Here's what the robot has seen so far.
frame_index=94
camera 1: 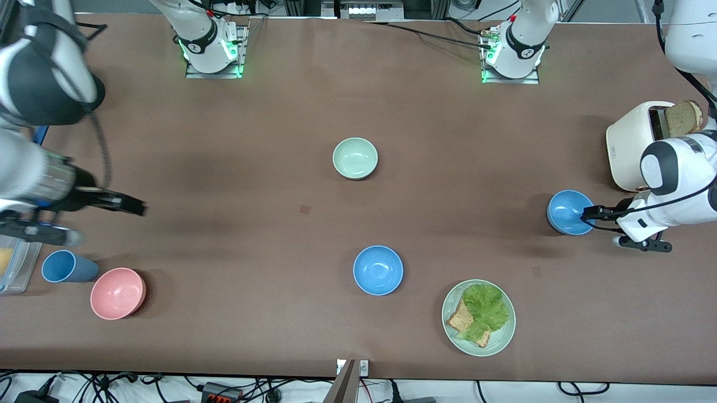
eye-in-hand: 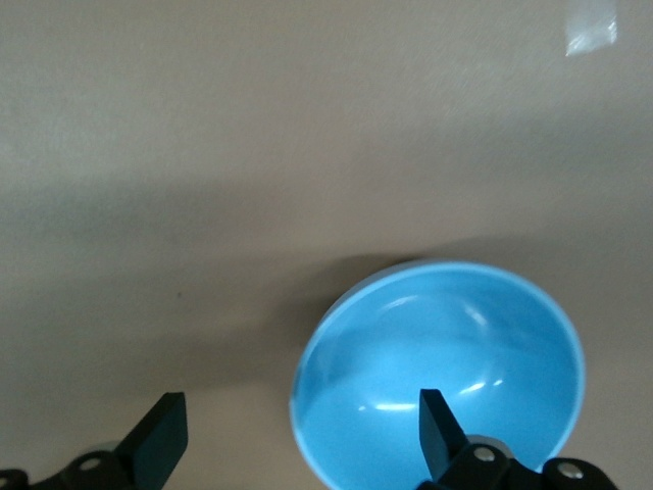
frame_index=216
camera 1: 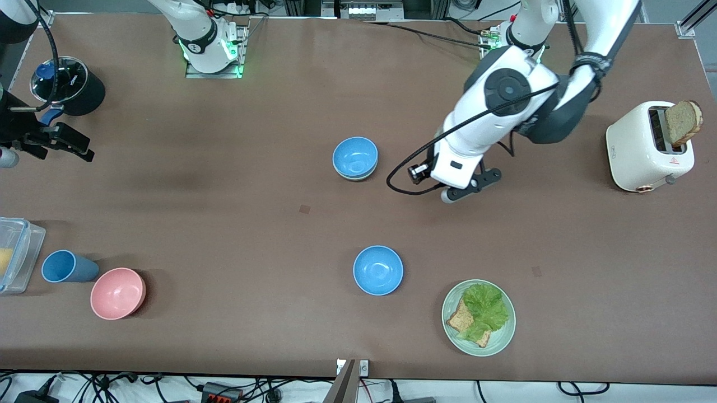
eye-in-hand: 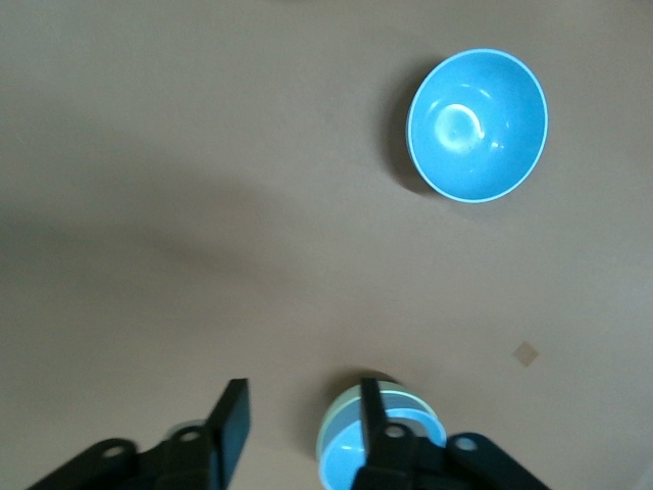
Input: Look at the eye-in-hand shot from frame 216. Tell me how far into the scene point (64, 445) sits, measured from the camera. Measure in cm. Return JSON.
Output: {"result_cm": 43.7}
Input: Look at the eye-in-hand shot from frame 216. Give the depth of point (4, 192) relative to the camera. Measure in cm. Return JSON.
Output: {"result_cm": 37.1}
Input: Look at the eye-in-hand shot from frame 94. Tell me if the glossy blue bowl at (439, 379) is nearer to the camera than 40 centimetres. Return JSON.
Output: {"result": true}
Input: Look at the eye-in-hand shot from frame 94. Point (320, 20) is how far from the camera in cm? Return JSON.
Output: {"result_cm": 18.6}
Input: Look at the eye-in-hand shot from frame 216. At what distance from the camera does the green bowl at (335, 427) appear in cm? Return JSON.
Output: {"result_cm": 40.2}
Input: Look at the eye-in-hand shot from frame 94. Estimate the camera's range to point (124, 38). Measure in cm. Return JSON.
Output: {"result_cm": 18.4}
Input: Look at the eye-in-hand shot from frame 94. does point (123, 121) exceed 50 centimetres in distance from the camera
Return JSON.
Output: {"result": false}
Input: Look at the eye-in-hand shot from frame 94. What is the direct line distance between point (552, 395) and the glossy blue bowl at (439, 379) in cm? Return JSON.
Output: {"result_cm": 5.9}
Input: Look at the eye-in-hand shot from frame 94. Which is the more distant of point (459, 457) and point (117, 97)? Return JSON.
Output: {"result": "point (117, 97)"}
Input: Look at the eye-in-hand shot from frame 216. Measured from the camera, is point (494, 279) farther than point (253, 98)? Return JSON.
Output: {"result": true}
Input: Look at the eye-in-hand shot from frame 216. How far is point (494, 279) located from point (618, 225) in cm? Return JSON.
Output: {"result_cm": 16.2}
